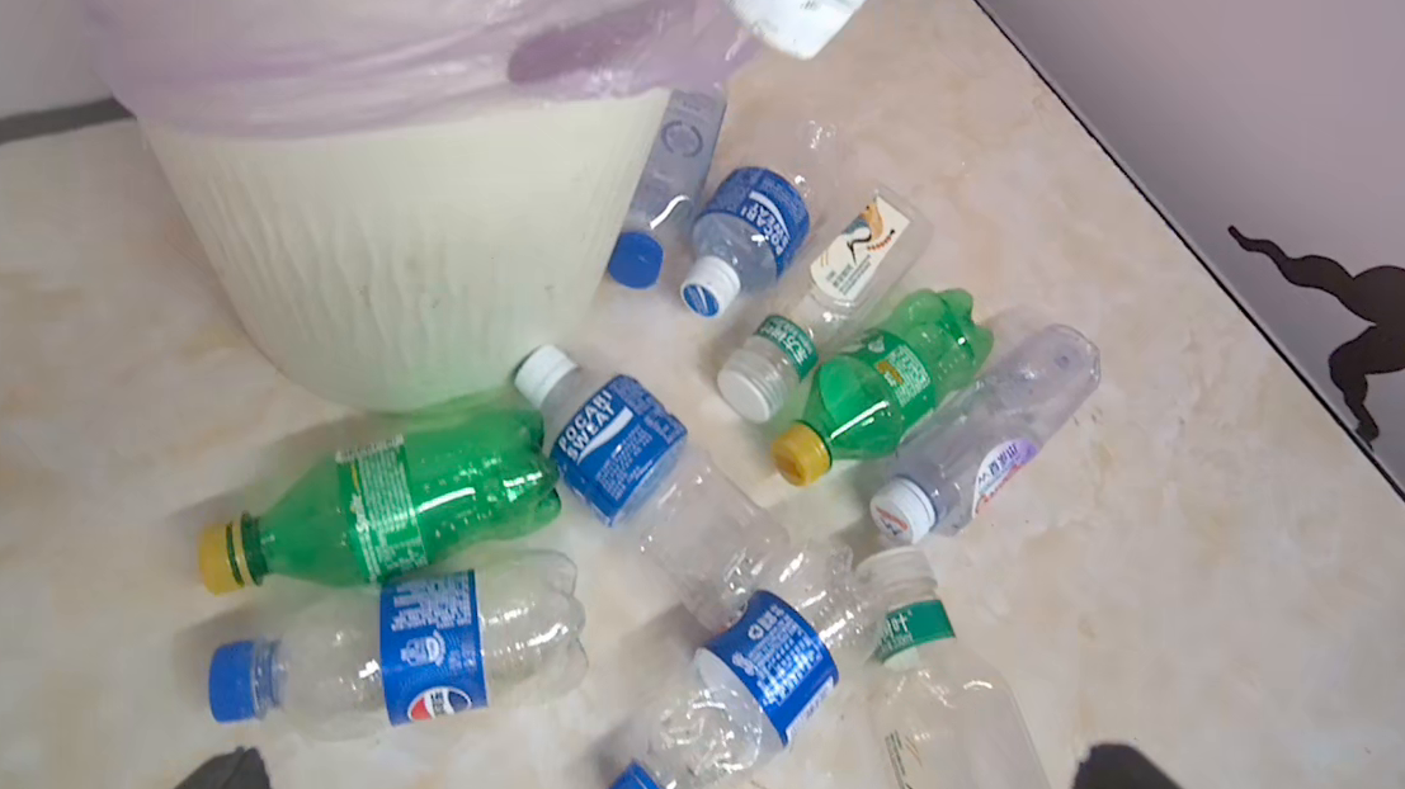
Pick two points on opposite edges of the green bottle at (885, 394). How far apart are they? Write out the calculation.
Physical span ≈ 5.5 cm
Opposite edges: (844, 350), (914, 425)
Span in pixels = √((914 − 844)² + (425 − 350)²) = 103 px
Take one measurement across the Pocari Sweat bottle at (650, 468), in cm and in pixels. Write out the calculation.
Physical span ≈ 5.7 cm
Opposite edges: (600, 519), (685, 435)
Span in pixels = √((685 − 600)² + (519 − 435)²) = 120 px
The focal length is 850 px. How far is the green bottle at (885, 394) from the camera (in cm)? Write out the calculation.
Depth = focal length × physical span ÷ span in pixels = 850 × 5.5 ÷ 103 = 45.4 cm
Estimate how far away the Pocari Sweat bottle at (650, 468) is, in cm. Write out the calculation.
Depth = focal length × physical span ÷ span in pixels = 850 × 5.7 ÷ 120 = 40.4 cm
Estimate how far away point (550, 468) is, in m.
0.428
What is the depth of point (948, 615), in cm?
48.2
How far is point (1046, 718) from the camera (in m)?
0.466
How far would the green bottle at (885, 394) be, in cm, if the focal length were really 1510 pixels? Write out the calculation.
Depth = focal length × physical span ÷ span in pixels = 1510 × 5.5 ÷ 103 = 80.6 cm
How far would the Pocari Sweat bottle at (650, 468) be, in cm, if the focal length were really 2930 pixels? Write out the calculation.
Depth = focal length × physical span ÷ span in pixels = 2930 × 5.7 ÷ 120 = 139.2 cm
